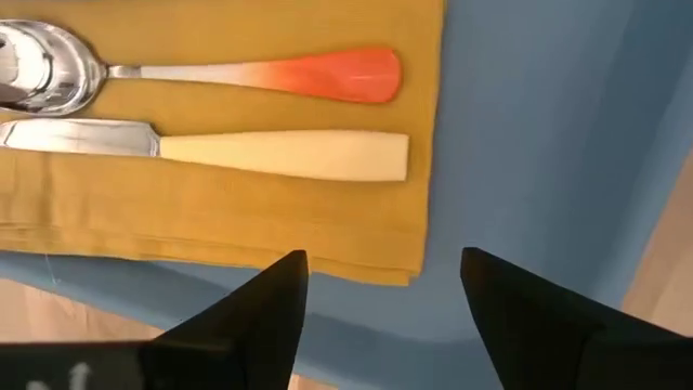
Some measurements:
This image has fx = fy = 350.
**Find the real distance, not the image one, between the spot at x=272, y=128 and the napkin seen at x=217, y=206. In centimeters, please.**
4.4 centimeters.

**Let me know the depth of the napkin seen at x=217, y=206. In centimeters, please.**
15.4 centimeters.

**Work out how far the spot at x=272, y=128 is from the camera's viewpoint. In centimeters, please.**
14.1 centimeters.

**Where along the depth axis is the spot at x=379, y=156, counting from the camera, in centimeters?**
13.1 centimeters.

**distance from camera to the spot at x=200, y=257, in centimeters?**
15.9 centimeters.

